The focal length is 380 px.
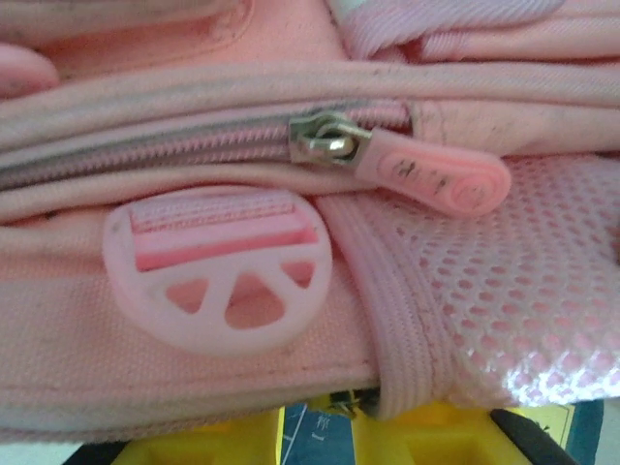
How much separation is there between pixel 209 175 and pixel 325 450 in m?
0.121

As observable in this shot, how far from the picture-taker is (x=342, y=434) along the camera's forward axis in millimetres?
145

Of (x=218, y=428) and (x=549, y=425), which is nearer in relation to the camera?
(x=218, y=428)

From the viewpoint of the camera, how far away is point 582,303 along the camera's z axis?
6.5 cm

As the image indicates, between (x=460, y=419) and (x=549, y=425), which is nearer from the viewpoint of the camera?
(x=460, y=419)

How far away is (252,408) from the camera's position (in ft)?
0.201

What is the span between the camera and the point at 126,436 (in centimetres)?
5.7

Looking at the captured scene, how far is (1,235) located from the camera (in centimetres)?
6.5

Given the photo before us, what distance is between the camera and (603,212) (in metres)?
0.076

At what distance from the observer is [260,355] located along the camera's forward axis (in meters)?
0.061

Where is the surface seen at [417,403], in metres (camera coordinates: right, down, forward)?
(0.017, 0.028, 0.061)

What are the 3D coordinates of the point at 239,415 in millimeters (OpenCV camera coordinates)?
(-11, 29, 60)

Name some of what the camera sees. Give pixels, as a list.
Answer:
- round buckle (219,275)

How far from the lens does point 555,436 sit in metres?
0.161

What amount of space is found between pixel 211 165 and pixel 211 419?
0.142 feet

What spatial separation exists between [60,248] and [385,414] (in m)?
0.062

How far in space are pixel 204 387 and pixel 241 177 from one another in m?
0.036
